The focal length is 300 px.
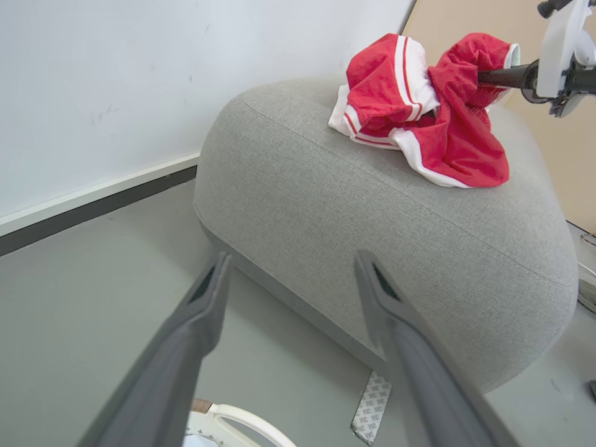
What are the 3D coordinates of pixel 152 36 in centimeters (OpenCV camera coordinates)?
(-24.5, -31.6, 50.2)

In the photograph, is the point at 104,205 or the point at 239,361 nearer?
the point at 239,361

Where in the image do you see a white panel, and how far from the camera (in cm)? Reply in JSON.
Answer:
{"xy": [419, 76], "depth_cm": 38.4}

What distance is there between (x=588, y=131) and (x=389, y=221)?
1494 mm

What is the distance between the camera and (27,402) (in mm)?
336

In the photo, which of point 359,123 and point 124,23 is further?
point 124,23

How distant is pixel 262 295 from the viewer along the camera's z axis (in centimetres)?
58.6

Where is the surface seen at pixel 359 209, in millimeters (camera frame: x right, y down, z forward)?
(76, -17, 380)

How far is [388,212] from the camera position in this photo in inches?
14.62

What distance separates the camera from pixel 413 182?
37.9 cm

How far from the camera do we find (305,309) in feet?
1.61

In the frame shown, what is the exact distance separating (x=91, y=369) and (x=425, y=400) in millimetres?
485

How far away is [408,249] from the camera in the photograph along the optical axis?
365mm

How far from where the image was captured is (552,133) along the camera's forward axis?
134.3cm

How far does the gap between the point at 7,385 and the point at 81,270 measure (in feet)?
0.66

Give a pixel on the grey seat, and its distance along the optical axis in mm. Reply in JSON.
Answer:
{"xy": [361, 205], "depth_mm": 379}

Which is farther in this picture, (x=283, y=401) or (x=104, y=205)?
(x=104, y=205)

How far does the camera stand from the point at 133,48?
1.592ft

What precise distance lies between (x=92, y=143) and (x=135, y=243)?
197 millimetres
